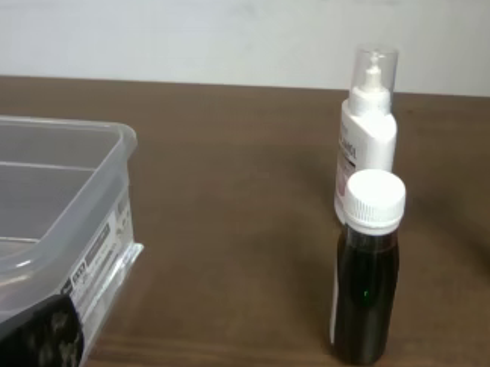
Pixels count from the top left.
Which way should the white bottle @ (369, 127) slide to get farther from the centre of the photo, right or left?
Right.
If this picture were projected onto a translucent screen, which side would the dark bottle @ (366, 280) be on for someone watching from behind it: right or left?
Left.
